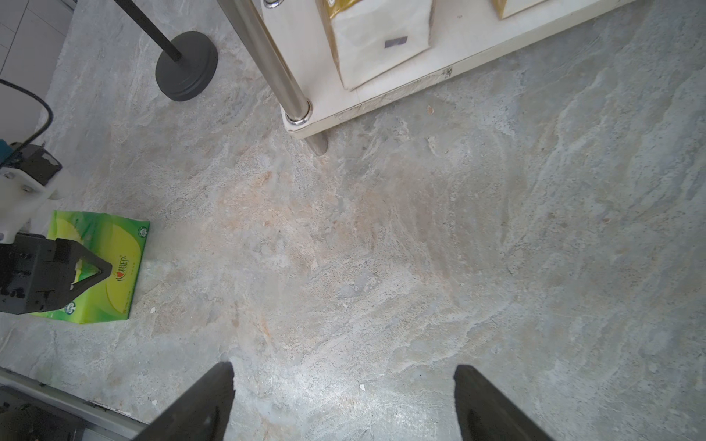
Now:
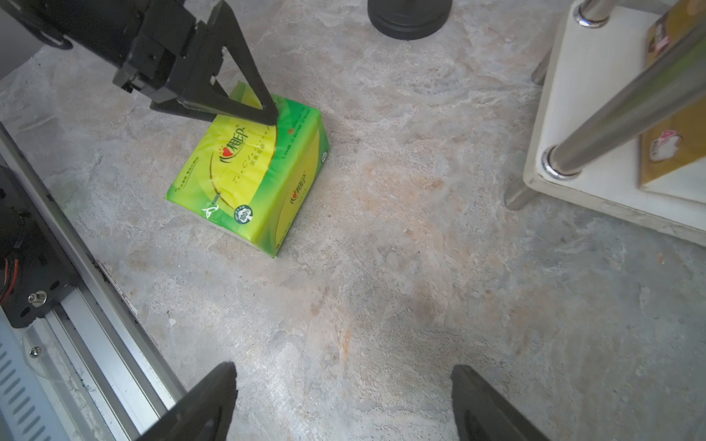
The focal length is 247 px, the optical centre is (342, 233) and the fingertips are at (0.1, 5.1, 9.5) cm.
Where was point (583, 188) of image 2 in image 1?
[317, 118]
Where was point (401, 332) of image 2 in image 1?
[295, 293]
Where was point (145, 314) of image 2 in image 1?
[135, 410]
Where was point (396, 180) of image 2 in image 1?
[241, 195]
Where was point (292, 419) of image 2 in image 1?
[258, 405]
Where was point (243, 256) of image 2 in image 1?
[175, 324]
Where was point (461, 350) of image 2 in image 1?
[337, 274]
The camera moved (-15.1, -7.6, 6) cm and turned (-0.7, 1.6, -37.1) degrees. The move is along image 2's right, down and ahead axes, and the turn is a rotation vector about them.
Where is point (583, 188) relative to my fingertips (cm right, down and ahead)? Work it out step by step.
Match in image 1: (317, 118)
Lens distortion: small
Corrected for the turn = (317, 118) rotated by (0.7, -1.6, 37.1) degrees = (386, 121)
Disparity in x = 386 - 583 = -197 px
Pixels from centre = 386 - 342 = 44 px
Depth = (focal length * move right - pixels from centre * move ahead) / disparity = (247 * (-15.1) - 44 * 6) / (-197) = (-3729.7 - 264) / (-197) = -3993.7 / (-197) = 20.3 cm
Right of the camera ≈ 19.8 cm
Down from the camera ≈ -3.4 cm
From the fingertips = (right, down, depth) - fingertips = (19.8, -3.4, 20.3) - (0.1, 5.1, 9.5) = (19.7, -8.5, 10.8) cm
Between the fingers? no
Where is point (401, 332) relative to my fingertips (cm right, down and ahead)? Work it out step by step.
Match in image 1: (295, 293)
Lens distortion: small
Corrected for the turn = (295, 293) rotated by (0.7, -1.6, 37.1) degrees = (262, 248)
Disparity in x = 262 - 401 = -139 px
Pixels from centre = 262 - 342 = -80 px
Depth = (focal length * move right - pixels from centre * move ahead) / disparity = (247 * (-15.1) - (-80) * 6) / (-139) = (-3729.7 - (-480)) / (-139) = -3249.7 / (-139) = 23.4 cm
Right of the camera ≈ 5.6 cm
Down from the camera ≈ 8.7 cm
From the fingertips = (right, down, depth) - fingertips = (5.6, 8.7, 23.4) - (0.1, 5.1, 9.5) = (5.5, 3.6, 13.9) cm
Between the fingers? no
